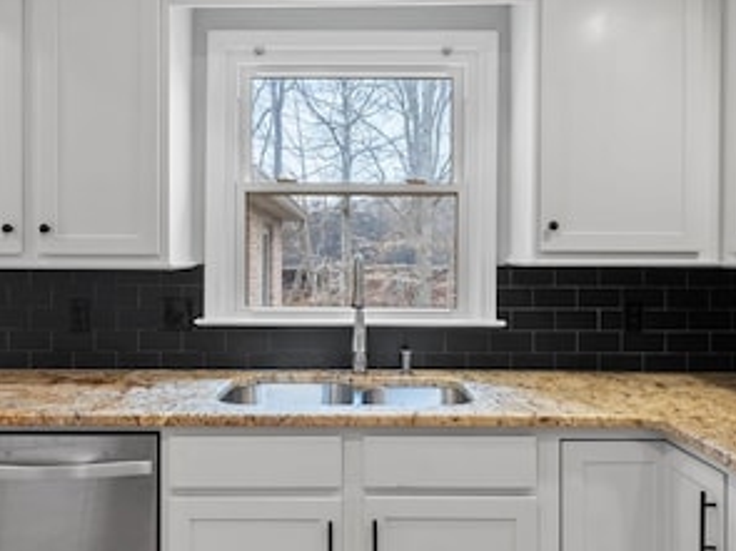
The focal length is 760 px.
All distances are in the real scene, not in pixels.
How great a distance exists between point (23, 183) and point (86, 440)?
873 mm

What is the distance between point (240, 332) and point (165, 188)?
1.96ft

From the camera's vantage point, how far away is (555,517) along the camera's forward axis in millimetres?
2005

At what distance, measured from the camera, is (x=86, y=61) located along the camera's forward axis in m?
2.32

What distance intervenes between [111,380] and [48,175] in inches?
26.6

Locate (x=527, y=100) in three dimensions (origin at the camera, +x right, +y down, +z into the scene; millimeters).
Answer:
(511, -562, 2422)

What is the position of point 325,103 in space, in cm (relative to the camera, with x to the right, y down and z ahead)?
(-16, -64, 278)

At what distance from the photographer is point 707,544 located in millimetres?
1770

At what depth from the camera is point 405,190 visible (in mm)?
2752

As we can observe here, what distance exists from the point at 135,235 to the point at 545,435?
135cm

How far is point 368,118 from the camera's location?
2.78m

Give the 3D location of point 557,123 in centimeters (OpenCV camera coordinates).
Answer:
(58, -47, 232)

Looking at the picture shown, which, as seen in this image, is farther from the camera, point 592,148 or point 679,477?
point 592,148

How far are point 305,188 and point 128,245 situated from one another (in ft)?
2.27

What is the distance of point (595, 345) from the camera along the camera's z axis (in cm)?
267

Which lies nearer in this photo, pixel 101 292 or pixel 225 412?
pixel 225 412

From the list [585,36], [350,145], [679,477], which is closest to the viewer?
[679,477]

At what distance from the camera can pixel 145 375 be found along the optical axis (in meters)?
2.55

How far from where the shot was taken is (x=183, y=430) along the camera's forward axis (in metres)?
1.98

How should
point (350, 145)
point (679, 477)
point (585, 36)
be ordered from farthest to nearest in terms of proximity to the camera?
point (350, 145) > point (585, 36) > point (679, 477)

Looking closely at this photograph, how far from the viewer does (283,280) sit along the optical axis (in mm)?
2781

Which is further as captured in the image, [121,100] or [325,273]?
[325,273]

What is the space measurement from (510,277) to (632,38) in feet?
2.88
